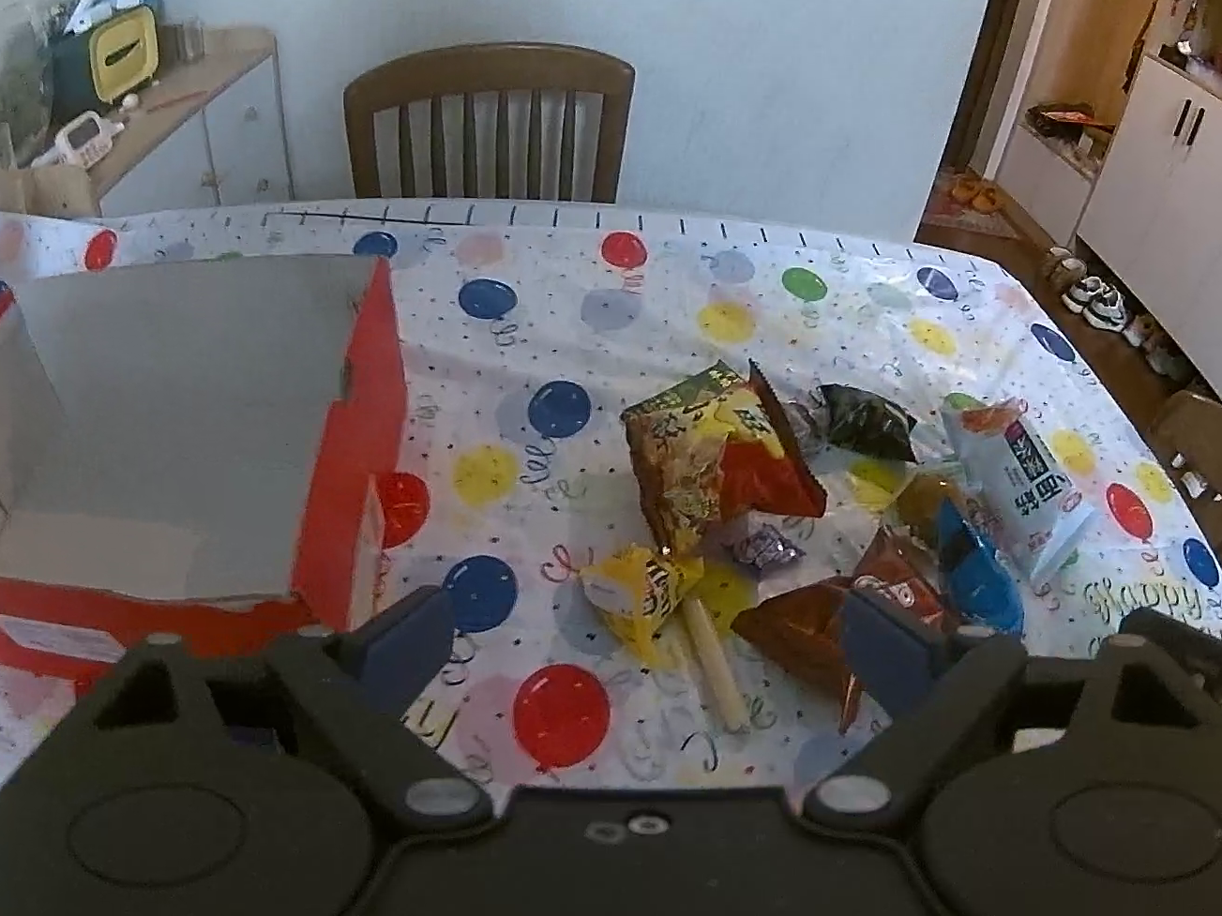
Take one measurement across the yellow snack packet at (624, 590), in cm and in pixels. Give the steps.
True span: about 4.9 cm
Opposite edges: (581, 573), (674, 611)
Span in the image = sqrt((674 - 581)^2 + (611 - 573)^2) = 100 px
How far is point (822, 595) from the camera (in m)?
0.315
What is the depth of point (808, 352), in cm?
50.6
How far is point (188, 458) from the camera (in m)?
0.358
